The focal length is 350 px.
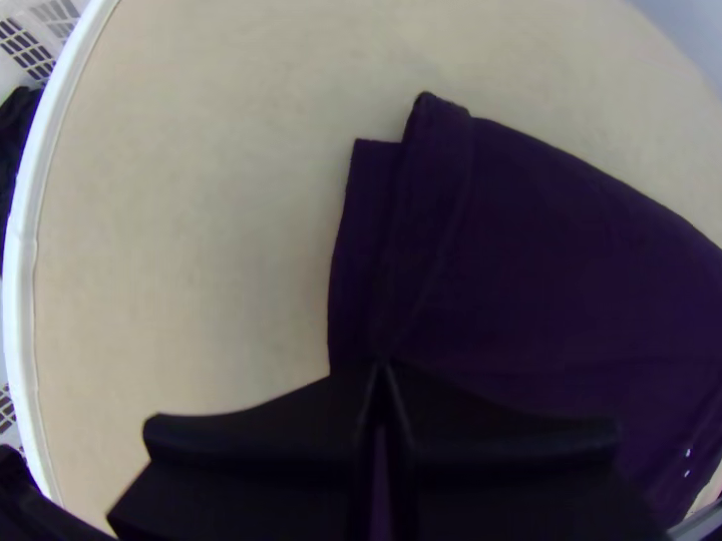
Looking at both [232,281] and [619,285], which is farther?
[619,285]

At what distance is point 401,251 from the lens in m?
0.16

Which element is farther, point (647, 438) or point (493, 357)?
point (647, 438)

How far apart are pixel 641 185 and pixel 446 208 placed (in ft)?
0.57

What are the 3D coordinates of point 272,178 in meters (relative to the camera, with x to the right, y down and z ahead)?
(-0.044, -0.045, 0.162)

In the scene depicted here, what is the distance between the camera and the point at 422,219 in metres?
0.17

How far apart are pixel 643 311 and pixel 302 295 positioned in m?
0.24

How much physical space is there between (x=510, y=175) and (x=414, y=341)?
0.337ft

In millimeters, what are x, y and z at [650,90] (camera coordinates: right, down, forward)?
(252, -163, 193)

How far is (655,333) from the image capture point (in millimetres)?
196

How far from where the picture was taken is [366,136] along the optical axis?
0.17 metres

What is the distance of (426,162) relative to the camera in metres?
0.16

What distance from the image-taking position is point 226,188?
159 mm

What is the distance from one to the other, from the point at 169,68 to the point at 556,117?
23.4cm

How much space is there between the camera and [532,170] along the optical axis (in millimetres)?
172

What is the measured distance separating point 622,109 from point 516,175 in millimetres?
136

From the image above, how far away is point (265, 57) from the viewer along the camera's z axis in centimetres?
15.6

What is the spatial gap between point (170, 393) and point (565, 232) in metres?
0.24

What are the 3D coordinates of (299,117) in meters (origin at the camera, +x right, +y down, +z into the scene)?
(-0.032, -0.077, 0.161)

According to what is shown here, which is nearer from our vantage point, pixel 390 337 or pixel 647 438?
pixel 390 337

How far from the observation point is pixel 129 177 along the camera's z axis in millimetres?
151
